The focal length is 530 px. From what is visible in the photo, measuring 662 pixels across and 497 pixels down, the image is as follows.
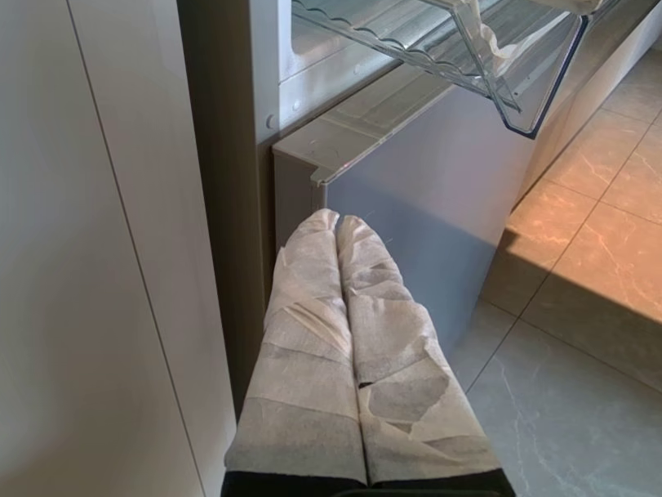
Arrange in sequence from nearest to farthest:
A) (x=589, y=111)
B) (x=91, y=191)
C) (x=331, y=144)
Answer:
(x=91, y=191) < (x=331, y=144) < (x=589, y=111)

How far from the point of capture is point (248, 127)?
0.383 metres

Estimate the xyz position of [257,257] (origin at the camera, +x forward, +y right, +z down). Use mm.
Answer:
(464, -65, 8)

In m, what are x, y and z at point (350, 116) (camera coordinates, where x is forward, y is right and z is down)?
(0.432, 0.014, -0.105)

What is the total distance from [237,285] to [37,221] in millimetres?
235

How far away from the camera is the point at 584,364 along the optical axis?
126.1cm

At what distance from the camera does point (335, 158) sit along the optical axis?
0.388m

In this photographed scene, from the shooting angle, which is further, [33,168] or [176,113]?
[176,113]

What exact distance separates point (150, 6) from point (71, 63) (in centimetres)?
5.5

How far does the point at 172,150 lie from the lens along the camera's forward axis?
0.352 m

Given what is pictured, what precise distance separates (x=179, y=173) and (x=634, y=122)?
6.812 ft

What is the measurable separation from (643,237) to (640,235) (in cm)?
1.3

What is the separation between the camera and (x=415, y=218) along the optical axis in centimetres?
56.3

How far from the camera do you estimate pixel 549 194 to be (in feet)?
5.558

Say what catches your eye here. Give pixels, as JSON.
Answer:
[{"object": "fridge drawer", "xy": [525, 69]}]

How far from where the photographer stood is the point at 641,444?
44.60 inches

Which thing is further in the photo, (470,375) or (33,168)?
(470,375)

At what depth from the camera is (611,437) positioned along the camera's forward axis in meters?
1.135
